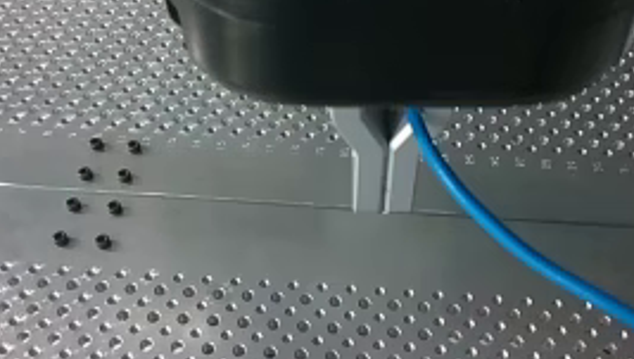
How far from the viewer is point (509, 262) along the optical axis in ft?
1.677

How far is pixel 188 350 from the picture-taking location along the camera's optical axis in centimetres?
47.0

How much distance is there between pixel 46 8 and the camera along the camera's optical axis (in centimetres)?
68.7

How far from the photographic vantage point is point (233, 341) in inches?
18.64

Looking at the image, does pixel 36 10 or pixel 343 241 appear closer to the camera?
pixel 343 241

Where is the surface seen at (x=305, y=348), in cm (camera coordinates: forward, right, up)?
(47.1, -0.8, -10.9)

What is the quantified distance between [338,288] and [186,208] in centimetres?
13.1

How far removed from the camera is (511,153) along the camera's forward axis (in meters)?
0.575

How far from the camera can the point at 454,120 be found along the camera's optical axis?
23.61 inches

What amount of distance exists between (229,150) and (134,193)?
0.265 ft

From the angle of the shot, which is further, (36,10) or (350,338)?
(36,10)

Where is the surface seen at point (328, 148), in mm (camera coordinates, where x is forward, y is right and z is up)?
(578, 10, 25)

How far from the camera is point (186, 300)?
0.492 metres

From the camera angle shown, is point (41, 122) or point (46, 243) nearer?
point (46, 243)

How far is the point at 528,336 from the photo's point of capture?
476mm

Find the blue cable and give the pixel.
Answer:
(533, 265)

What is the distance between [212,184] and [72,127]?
0.436ft

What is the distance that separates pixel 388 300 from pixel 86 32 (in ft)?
1.251
